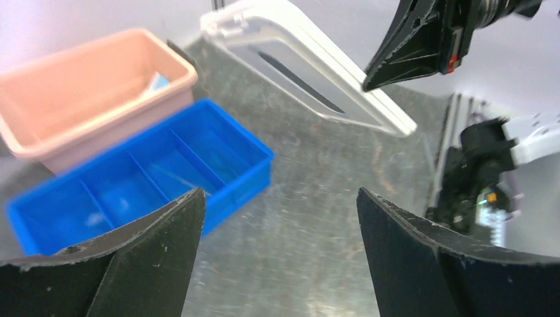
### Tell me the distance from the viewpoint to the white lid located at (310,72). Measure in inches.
13 in

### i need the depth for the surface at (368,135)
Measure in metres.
0.64 m

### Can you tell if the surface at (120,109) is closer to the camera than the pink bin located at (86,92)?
yes

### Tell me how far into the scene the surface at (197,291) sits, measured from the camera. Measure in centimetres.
42 cm

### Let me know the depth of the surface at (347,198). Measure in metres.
0.53 m

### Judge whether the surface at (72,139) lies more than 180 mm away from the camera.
yes

